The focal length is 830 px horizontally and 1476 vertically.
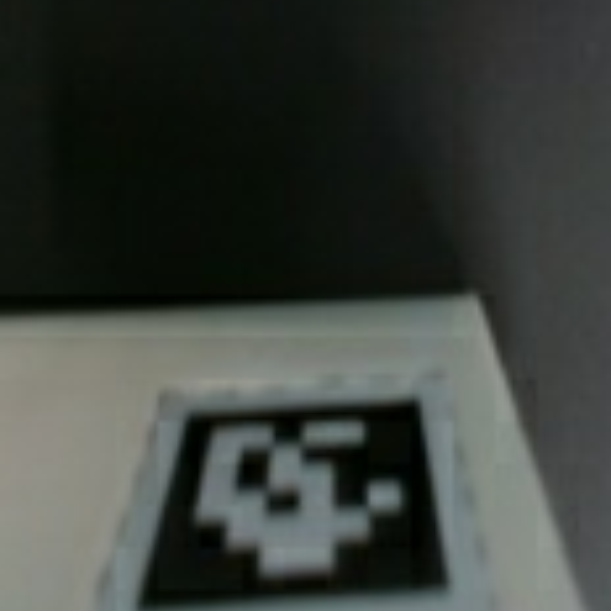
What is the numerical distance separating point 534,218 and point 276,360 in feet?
0.10

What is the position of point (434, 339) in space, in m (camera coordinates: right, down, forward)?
(0.013, 0.002, 0.083)

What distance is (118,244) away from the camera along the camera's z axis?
0.09 metres

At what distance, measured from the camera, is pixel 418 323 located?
0.09m

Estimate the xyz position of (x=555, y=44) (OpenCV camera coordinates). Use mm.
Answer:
(26, -15, 85)

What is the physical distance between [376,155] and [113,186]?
0.090 ft

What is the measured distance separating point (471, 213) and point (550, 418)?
0.053 ft

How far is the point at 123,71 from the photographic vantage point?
0.09 meters

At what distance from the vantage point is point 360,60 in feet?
0.28

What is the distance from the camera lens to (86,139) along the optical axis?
0.09 metres

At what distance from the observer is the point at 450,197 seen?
0.09 m

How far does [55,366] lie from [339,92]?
0.105ft

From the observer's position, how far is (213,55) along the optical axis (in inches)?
3.38

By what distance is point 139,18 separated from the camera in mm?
85

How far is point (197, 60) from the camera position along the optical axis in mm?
86

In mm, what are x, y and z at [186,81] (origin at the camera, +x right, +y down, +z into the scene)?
(-12, -13, 86)
